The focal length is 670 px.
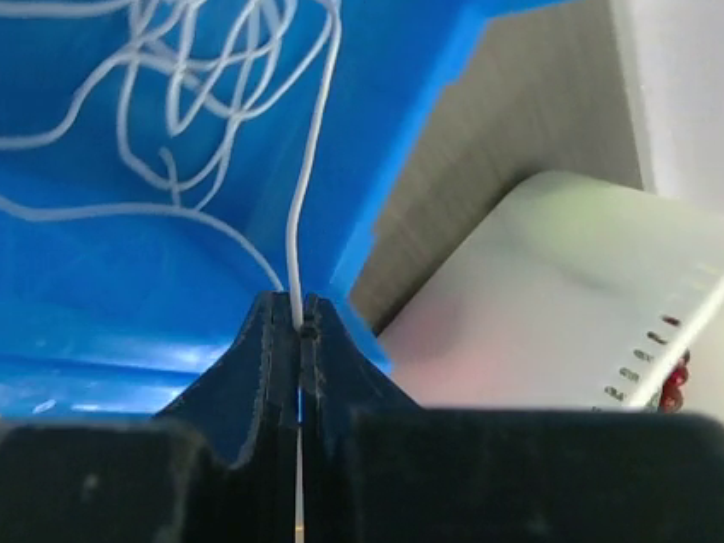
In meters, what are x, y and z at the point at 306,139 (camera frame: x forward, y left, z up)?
(0.281, 0.024, 0.056)

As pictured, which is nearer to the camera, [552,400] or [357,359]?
[357,359]

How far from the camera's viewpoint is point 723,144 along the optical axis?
55.4 centimetres

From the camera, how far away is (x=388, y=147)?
263mm

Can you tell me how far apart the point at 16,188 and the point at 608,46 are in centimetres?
39.6

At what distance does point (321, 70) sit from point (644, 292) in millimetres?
190

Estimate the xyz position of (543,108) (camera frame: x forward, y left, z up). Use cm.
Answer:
(43.2, -11.6, 10.5)

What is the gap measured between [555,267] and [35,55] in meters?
0.28

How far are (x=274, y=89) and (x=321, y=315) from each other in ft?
0.55

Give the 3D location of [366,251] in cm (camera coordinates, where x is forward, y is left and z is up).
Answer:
(27.6, -0.1, 0.8)

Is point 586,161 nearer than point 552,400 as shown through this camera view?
No

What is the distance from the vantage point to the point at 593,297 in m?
0.35

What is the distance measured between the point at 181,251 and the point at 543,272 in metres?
0.21

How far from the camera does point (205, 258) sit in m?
0.25

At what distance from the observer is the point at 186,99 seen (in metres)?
0.24

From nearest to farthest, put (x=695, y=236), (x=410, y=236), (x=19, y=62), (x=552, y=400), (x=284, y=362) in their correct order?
(x=284, y=362)
(x=19, y=62)
(x=552, y=400)
(x=695, y=236)
(x=410, y=236)

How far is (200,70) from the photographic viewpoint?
24.0 cm

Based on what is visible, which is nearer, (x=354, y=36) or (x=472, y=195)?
(x=354, y=36)

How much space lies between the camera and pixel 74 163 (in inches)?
8.79

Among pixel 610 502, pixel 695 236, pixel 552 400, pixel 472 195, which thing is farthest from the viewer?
pixel 472 195

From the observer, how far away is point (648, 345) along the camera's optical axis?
31.3 cm

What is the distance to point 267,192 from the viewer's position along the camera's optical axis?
287 millimetres

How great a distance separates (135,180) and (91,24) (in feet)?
0.19
